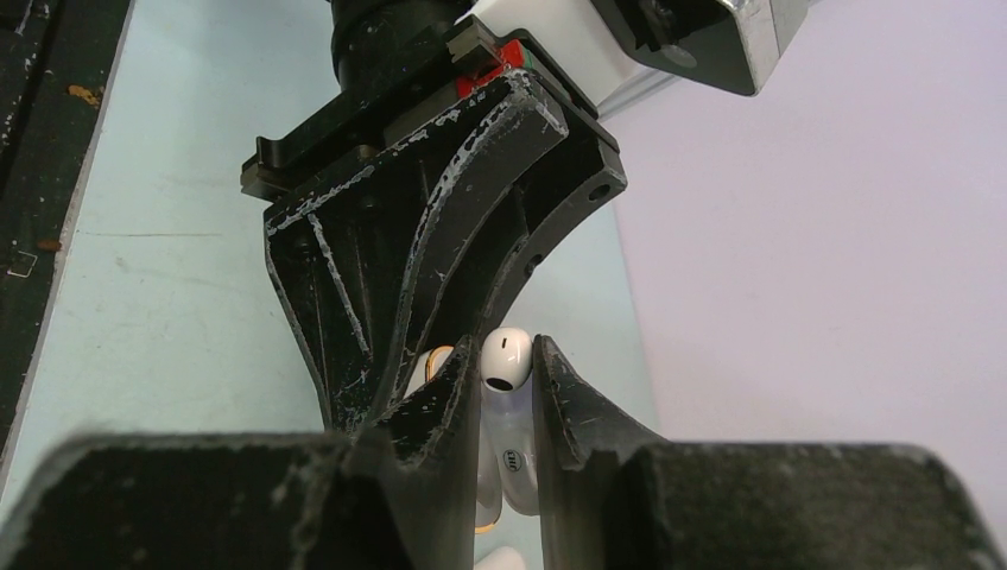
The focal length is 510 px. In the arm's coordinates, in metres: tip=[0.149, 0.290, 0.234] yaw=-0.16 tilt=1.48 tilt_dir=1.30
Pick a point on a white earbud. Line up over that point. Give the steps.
White earbud: pixel (505, 359)
Where the gripper would land: (187, 459)
Offset right in the image ≈ -0.008 m (measured parallel to the ground, though from here the point appears right of the landing spot)
Offset up in the image ≈ -0.009 m (measured parallel to the ground, though from here the point appears above the landing spot)
Image right, in the arm's axes = (cos(yaw), sin(yaw)) = (cos(-0.16), sin(-0.16)) = (0.987, -0.159)
Image up, in the arm's axes = (-sin(yaw), cos(yaw)) = (0.159, 0.987)
Move = offset right × image right + offset up × image up = -0.008 × (0.987, -0.159) + (-0.009) × (0.159, 0.987) = (-0.009, -0.008) m
New position = tip + move = (0.149, 0.290) + (-0.009, -0.008) = (0.140, 0.282) m
Distance to move = √((-0.009)² + (-0.008)²) = 0.012 m
Lined up before moving (within 0.02 m)? 0.012 < 0.02, so yes
